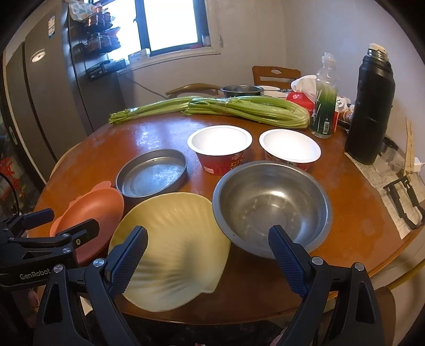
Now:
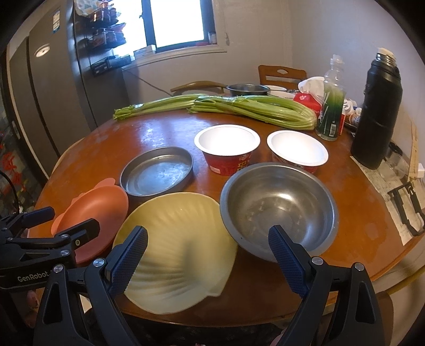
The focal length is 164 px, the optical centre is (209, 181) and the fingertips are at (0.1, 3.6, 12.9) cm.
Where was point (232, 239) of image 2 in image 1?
[225, 237]
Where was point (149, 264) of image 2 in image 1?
[147, 263]
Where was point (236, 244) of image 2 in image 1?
[229, 242]
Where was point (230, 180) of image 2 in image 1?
[222, 179]
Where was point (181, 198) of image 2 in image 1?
[175, 199]
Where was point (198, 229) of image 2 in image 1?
[194, 228]
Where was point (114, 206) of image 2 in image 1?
[112, 208]
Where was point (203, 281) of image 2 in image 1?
[199, 279]
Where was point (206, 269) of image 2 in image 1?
[202, 267]
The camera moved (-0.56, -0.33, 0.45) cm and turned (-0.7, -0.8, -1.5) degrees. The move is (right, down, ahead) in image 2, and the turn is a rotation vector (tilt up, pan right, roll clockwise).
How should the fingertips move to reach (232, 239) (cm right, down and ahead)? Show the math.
Same point in image 1: (225, 237)
Lens distortion: small
Without the rotation = (225, 237) rotated by (0.7, 0.8, 1.5) degrees = (226, 235)
Disparity in x = 226 - 232 = -6 px, too small to triangulate
Estimated depth ≈ 16.9 cm
Right of the camera ≈ 2.4 cm
Down from the camera ≈ 6.3 cm
Offset = (right, down, depth) - fingertips = (2.4, 6.3, 16.9) - (0.1, 3.6, 12.9) = (2.3, 2.7, 4.0) cm
Between the fingers? no
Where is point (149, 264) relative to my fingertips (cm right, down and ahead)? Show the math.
Same point in image 1: (147, 263)
Lens distortion: too large to triangulate
Estimated depth ≈ 16.6 cm
Right of the camera ≈ -7.0 cm
Down from the camera ≈ 9.7 cm
Offset = (right, down, depth) - fingertips = (-7.0, 9.7, 16.6) - (0.1, 3.6, 12.9) = (-7.1, 6.1, 3.7) cm
Between the fingers? no
